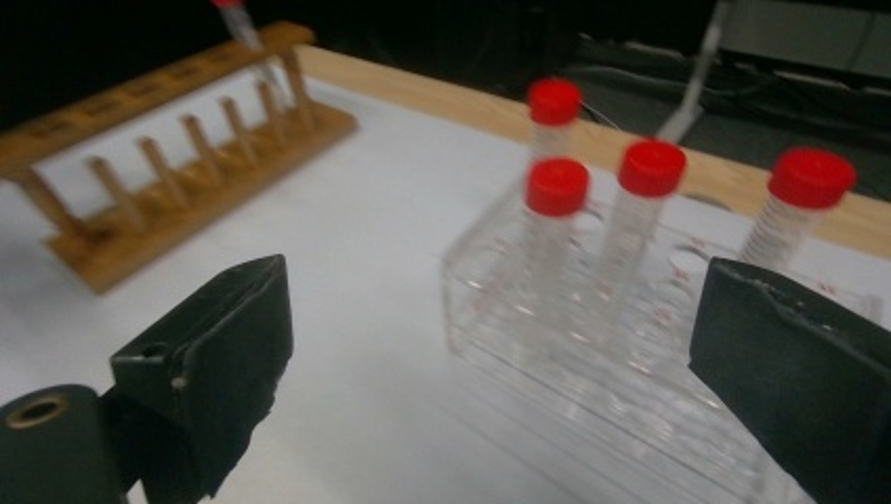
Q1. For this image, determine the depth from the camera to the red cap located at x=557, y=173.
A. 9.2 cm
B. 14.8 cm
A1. B. 14.8 cm

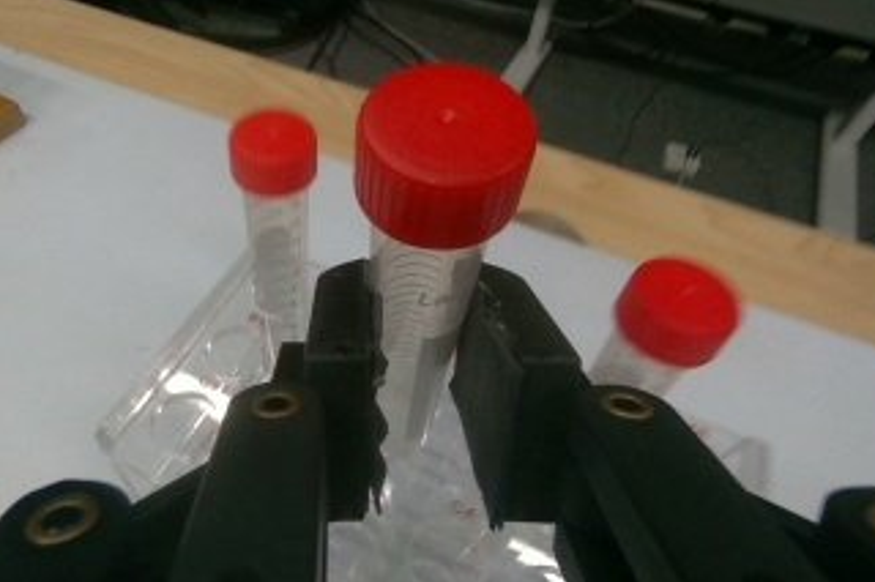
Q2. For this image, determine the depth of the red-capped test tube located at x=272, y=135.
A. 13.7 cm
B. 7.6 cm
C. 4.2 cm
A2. A. 13.7 cm

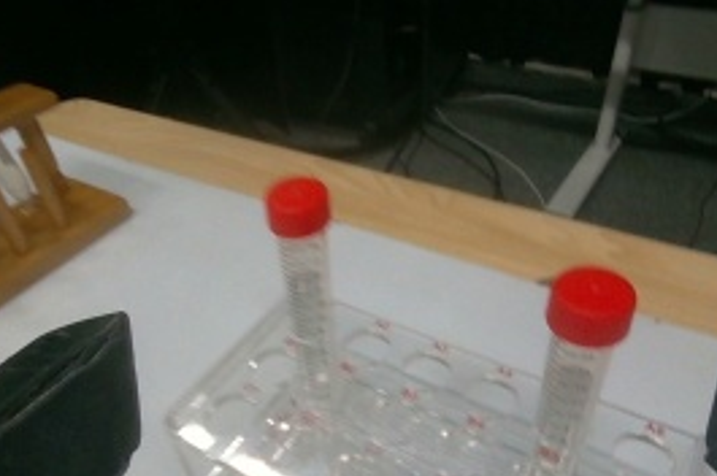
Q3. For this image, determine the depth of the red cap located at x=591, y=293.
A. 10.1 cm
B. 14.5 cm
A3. B. 14.5 cm

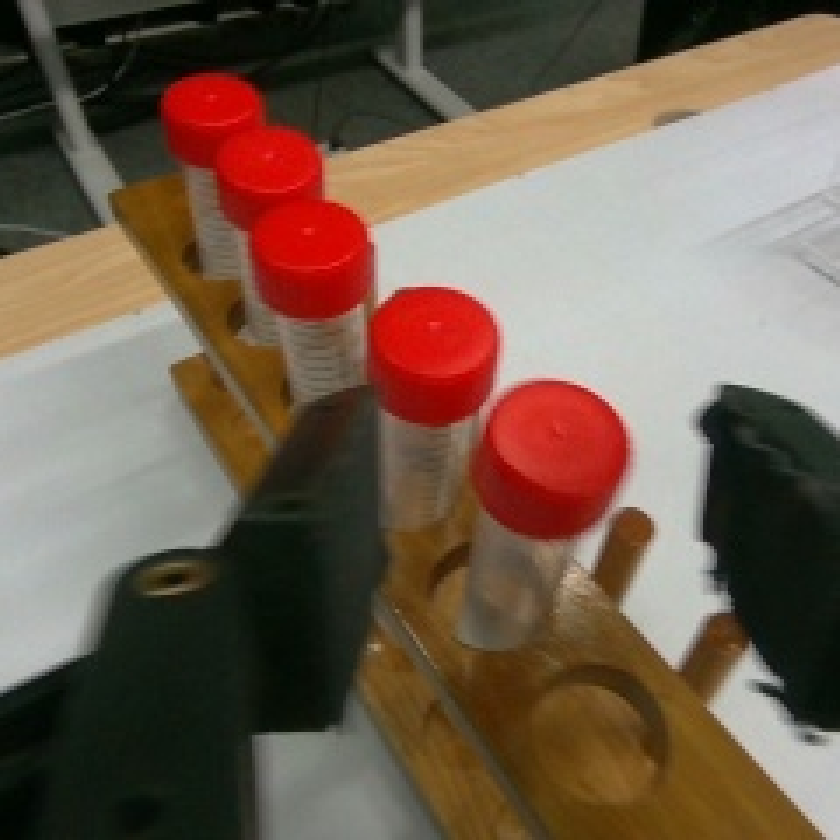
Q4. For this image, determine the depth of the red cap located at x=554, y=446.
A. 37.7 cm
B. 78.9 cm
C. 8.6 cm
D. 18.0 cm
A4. C. 8.6 cm

